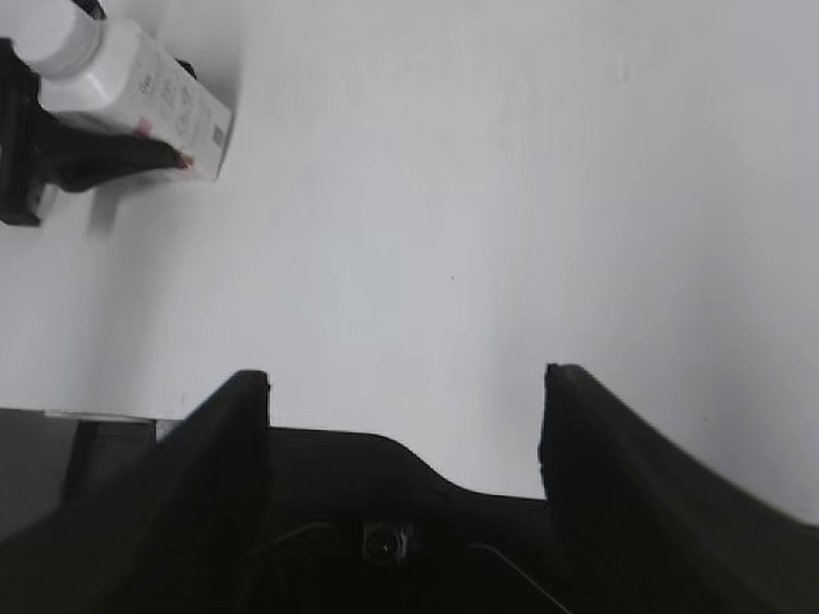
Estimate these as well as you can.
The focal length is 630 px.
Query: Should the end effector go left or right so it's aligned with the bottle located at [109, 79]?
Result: left
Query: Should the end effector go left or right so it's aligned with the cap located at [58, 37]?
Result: left
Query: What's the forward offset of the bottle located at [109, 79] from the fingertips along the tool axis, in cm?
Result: ~24.8cm
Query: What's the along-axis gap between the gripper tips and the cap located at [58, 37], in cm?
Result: ~23.9cm
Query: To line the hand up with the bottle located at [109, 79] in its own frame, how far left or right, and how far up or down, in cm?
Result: left: 14.9cm; up: 3.4cm
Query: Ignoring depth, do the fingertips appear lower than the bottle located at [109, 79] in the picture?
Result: yes
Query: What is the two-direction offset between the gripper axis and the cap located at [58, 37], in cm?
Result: left: 16.7cm; up: 5.5cm
